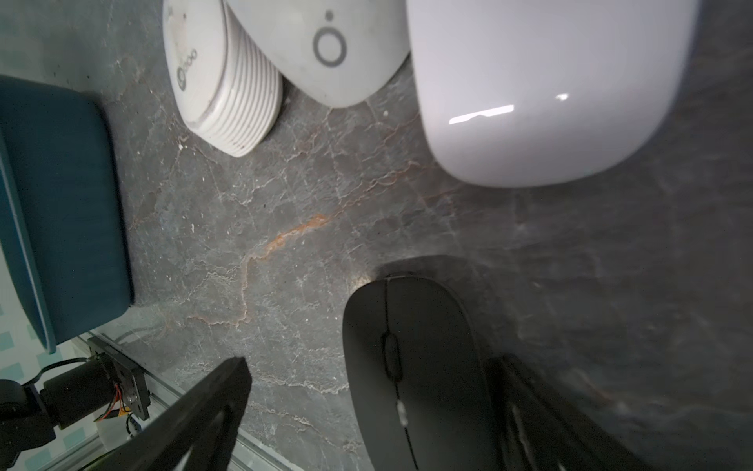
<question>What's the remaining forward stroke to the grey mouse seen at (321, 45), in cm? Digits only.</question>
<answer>4.2</answer>
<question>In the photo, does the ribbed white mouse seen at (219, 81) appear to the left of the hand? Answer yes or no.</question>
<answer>Yes</answer>
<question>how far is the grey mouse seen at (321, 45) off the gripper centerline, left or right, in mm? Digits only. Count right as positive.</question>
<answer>-18</answer>
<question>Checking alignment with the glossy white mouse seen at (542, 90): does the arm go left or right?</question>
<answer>right</answer>
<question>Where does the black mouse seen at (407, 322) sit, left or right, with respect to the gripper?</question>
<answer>right</answer>
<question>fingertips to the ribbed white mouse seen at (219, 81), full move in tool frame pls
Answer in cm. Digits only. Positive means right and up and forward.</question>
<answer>(-6.6, 9.0, 6.3)</answer>
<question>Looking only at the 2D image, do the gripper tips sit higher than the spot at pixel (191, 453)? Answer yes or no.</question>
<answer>Yes</answer>
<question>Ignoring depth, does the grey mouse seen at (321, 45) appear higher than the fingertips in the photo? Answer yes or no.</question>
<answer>Yes</answer>
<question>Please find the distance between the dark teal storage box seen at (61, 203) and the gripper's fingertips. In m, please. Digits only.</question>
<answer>0.317</answer>
